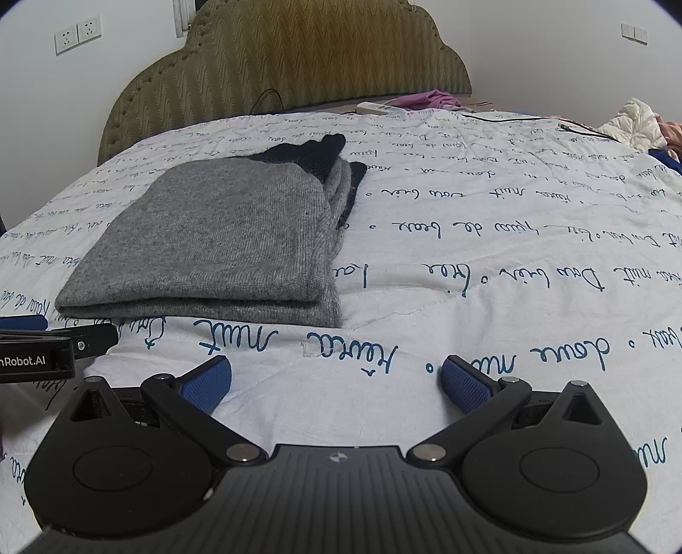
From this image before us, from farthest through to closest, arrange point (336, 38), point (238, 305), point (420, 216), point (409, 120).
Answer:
point (336, 38) → point (409, 120) → point (420, 216) → point (238, 305)

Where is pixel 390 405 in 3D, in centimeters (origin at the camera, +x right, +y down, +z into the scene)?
(2.2, 4.9, 12.8)

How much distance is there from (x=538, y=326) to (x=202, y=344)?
0.18 metres

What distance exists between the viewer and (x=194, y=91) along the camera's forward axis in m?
0.85

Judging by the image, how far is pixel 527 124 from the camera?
53.8 centimetres

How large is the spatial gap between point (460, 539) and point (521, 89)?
7.124ft

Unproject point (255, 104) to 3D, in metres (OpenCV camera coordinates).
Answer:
(-0.309, -0.683, 1.016)

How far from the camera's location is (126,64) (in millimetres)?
671

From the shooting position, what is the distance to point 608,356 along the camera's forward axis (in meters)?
0.12

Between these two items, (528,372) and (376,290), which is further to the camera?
(376,290)

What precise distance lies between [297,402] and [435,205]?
204 mm

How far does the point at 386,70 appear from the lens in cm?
127.7

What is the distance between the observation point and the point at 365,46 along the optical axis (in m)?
1.14

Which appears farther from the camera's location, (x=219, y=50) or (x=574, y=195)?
(x=219, y=50)

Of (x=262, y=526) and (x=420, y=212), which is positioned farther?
(x=420, y=212)

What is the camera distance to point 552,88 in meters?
1.27

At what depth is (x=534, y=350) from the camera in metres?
0.14

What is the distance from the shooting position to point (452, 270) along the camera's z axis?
192 mm

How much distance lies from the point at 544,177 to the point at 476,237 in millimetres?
196

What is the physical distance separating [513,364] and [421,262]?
9.2 centimetres

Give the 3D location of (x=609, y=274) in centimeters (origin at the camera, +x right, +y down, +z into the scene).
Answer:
(18.9, -1.0, 16.4)

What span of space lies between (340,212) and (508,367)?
0.546 ft

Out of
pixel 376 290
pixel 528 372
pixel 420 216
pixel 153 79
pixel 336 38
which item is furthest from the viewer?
pixel 336 38
